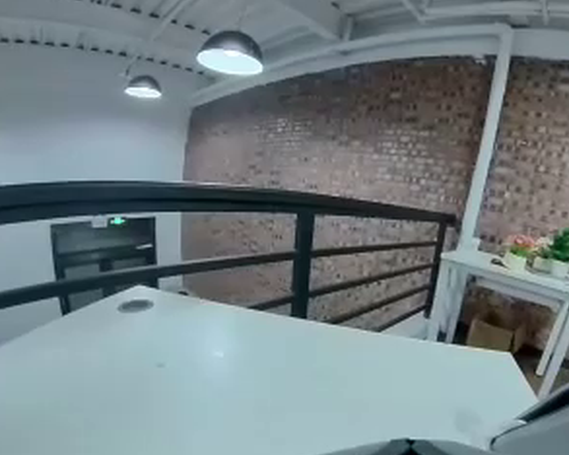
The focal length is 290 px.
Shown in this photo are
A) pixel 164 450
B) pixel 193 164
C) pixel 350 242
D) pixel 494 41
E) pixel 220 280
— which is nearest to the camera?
pixel 164 450

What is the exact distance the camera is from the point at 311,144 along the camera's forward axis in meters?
3.451

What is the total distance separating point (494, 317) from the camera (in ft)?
5.911

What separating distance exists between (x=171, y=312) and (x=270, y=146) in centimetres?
365.6

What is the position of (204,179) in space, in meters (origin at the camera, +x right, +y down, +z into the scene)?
(-1.354, -0.811, 5.435)

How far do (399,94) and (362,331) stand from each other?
2718 mm

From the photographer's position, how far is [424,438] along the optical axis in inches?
8.78

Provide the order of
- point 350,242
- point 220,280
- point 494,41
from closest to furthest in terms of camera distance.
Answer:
point 494,41 → point 350,242 → point 220,280

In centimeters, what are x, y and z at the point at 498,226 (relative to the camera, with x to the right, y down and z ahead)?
(157.1, -8.3, 185.1)

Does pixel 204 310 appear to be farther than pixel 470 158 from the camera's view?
No

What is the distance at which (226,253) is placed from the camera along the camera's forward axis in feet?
16.100

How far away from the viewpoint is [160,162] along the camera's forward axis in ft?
19.097

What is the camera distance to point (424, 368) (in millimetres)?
355

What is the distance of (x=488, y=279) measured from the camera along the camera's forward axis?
1292 millimetres

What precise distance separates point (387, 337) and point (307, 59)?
3705 mm

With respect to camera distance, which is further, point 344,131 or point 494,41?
point 344,131

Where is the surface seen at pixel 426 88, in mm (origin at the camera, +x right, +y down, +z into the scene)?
(1136, -1300, 2400)

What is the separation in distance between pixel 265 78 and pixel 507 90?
3.136 m

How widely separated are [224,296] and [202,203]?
14.355ft

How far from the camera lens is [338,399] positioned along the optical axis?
0.304 metres

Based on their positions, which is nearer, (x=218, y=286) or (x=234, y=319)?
(x=234, y=319)

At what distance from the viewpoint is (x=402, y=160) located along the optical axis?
255.9 centimetres

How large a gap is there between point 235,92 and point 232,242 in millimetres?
2230
